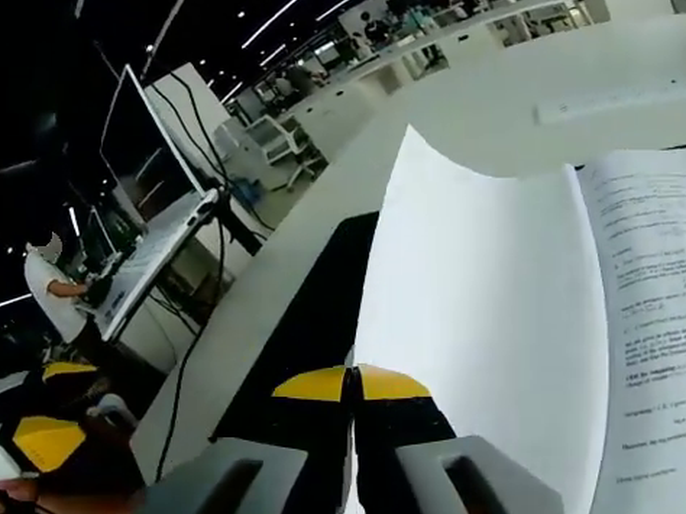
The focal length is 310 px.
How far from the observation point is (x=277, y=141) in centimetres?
302.9

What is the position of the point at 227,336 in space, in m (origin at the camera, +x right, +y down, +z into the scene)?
(-0.147, 0.103, 0.364)

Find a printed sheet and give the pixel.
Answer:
[680, 301]

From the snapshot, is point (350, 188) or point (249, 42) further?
point (249, 42)

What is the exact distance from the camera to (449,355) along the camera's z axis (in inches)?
6.76

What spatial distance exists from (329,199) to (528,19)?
4126 mm

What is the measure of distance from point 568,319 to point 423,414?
0.120 meters

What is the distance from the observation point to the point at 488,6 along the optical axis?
9.077 feet

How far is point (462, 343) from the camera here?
0.574ft

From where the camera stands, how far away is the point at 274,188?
3.654 meters

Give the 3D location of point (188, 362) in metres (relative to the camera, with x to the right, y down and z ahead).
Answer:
(-0.215, 0.151, 0.372)

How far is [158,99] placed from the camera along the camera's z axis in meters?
3.379

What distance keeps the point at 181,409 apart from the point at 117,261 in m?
1.048

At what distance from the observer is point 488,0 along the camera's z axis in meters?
2.692

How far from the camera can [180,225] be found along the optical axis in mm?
376

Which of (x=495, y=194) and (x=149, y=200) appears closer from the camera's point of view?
(x=495, y=194)

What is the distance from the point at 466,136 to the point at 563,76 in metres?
0.240

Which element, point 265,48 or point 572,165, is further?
point 265,48
